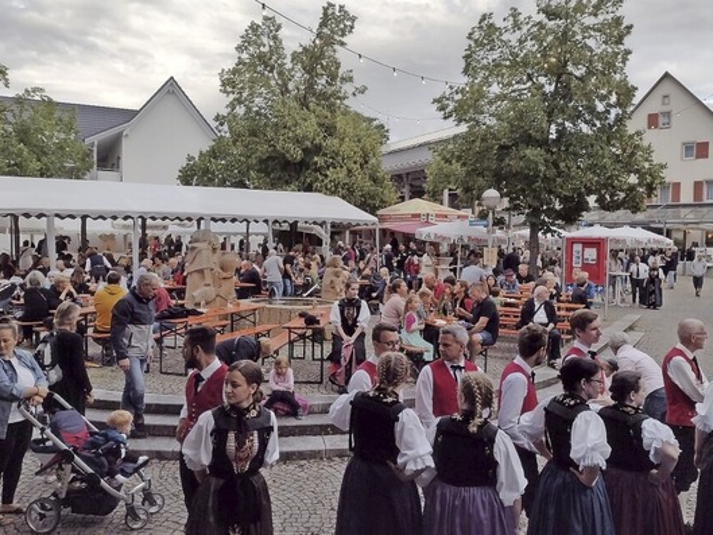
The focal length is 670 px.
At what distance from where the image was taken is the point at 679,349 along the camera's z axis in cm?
530

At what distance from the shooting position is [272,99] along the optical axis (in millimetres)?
29177

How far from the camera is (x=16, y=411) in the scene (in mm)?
5326

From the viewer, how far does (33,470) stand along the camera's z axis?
268 inches

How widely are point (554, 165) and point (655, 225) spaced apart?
2348 cm

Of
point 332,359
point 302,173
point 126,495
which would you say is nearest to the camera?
point 126,495

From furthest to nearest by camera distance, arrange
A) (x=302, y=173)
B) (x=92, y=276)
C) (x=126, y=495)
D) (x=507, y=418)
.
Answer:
1. (x=302, y=173)
2. (x=92, y=276)
3. (x=126, y=495)
4. (x=507, y=418)

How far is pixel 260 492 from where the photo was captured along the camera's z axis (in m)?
3.93

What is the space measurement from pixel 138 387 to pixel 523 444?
15.5 feet

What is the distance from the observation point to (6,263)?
17322 millimetres

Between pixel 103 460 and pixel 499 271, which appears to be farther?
pixel 499 271

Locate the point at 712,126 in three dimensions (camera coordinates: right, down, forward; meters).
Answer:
(21.43, -8.53, 40.13)

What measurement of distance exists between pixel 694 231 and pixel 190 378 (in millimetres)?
42182

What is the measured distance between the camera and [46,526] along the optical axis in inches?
206

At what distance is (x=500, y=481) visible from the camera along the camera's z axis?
3.66 meters

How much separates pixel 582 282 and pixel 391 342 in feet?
31.6

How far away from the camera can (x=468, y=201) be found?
21.9 m

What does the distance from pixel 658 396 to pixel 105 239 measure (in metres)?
33.7

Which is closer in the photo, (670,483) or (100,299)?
(670,483)

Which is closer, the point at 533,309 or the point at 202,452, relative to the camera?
the point at 202,452

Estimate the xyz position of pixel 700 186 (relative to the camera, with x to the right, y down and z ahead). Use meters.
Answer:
(21.05, -4.96, 40.83)

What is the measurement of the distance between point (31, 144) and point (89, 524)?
22.4 meters

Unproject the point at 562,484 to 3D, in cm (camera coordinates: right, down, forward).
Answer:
(118, 124, 382)
